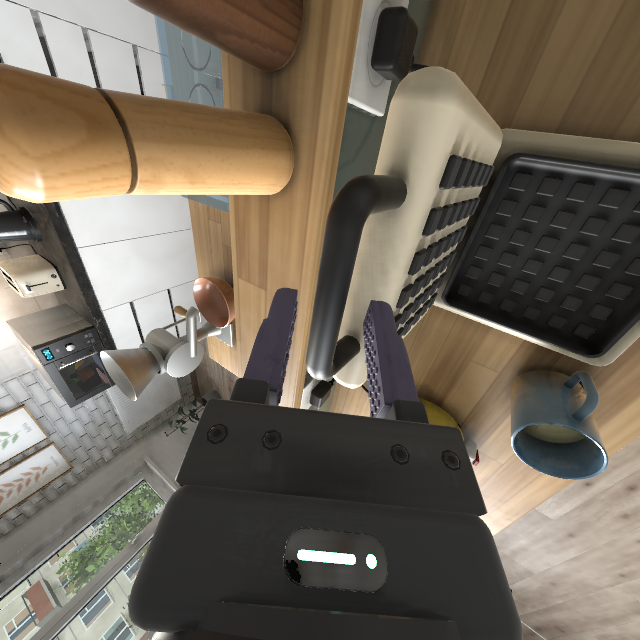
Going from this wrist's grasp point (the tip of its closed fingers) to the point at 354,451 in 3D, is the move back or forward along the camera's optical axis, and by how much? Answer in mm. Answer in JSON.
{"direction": "back", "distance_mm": 67}

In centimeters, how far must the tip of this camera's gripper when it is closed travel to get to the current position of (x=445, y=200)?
10.3

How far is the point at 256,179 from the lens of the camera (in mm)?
187

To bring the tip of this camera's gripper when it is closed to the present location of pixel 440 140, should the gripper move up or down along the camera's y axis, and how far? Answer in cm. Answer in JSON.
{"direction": "up", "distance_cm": 7.4}

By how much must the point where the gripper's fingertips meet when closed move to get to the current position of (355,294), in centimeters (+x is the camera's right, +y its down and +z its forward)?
(1.7, -1.0, 3.8)

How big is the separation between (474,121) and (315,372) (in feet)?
0.523

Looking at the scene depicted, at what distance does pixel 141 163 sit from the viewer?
0.415 feet

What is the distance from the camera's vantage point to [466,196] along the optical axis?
0.668 ft

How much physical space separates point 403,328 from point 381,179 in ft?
0.460

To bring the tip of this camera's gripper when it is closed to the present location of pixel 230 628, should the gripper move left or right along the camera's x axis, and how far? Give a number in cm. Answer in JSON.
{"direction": "left", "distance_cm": 1.9}

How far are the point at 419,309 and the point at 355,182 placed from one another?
0.181 metres

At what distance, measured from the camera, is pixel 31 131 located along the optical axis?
0.307 ft

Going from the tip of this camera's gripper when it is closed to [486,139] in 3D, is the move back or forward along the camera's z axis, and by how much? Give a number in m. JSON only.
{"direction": "forward", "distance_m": 0.044}

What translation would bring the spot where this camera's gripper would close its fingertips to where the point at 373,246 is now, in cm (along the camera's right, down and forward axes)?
(2.4, -3.5, 1.7)

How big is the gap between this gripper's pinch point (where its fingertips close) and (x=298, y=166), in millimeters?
142

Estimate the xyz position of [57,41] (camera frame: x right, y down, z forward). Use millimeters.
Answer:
(-1073, -1138, 1058)

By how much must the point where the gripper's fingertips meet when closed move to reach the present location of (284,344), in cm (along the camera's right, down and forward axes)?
(-1.9, 1.6, -3.2)

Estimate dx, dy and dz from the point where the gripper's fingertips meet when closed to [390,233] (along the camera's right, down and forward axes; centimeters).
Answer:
(3.2, -4.0, 0.9)

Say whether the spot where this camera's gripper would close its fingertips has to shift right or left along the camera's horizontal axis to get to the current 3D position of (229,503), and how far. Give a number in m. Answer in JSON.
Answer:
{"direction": "left", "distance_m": 0.024}

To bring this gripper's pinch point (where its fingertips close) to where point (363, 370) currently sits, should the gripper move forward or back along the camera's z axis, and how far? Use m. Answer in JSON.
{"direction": "forward", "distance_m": 0.067}
